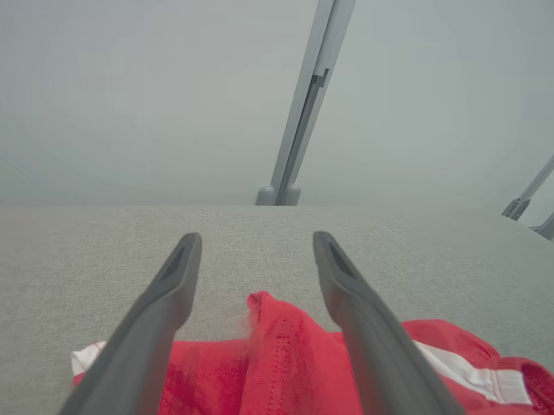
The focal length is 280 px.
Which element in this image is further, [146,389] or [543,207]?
[543,207]

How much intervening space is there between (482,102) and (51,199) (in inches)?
40.00

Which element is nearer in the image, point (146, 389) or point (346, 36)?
point (146, 389)

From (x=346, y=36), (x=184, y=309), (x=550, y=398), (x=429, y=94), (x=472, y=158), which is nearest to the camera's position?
(x=184, y=309)

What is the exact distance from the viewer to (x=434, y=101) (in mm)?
699

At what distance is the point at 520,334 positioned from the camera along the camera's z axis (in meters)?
0.26

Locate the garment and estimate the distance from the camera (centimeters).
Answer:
[279,358], 12.7 centimeters

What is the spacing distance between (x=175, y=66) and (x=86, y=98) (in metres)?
0.15

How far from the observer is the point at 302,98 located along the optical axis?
583 mm

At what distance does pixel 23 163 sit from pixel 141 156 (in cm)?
19.1

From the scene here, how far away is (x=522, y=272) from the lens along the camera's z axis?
1.190 ft

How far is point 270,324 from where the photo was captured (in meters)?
0.13

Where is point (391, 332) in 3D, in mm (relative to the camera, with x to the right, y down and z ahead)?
(27, 29, 65)

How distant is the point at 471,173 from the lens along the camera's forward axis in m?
0.91

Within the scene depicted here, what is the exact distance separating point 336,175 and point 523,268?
1.427 ft

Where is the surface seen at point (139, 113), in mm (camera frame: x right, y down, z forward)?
(-238, -163, 479)

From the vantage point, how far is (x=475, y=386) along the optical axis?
0.572ft

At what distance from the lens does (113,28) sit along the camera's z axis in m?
0.40
